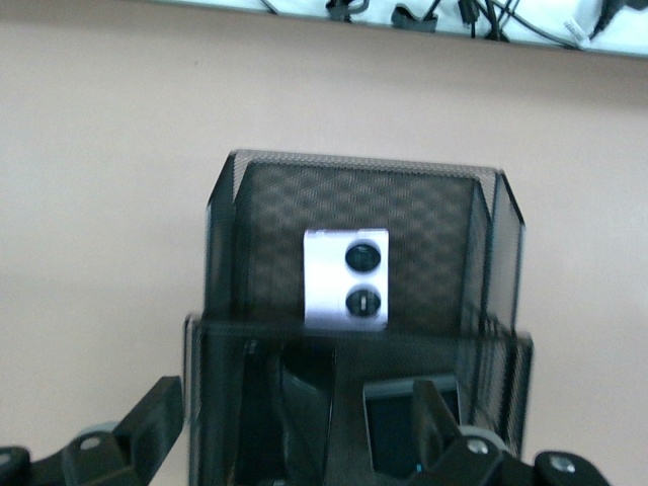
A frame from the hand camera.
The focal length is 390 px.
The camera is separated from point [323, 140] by 41.8 centimeters.
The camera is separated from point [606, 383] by 44.6 centimeters.
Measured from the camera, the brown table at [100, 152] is 41.8 centimeters away.
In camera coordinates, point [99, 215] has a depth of 42.3 centimeters.
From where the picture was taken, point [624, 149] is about 42.3 centimeters away.
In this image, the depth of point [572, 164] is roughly 42.4 centimeters.
